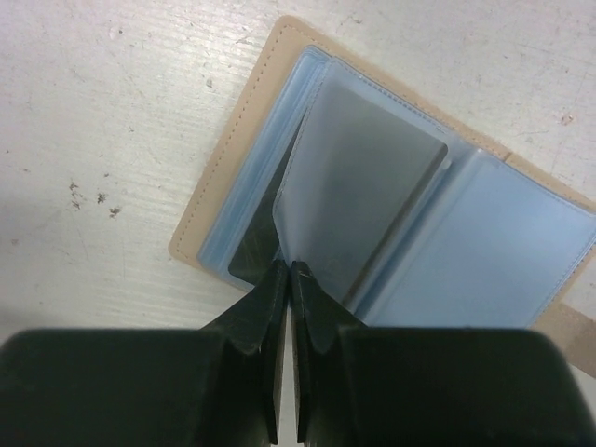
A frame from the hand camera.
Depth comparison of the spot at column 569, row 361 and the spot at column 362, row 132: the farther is the spot at column 569, row 361.
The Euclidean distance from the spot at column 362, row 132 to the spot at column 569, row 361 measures 15 cm.
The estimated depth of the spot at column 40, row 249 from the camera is 16 cm.
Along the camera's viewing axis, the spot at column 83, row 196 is 15 cm out.
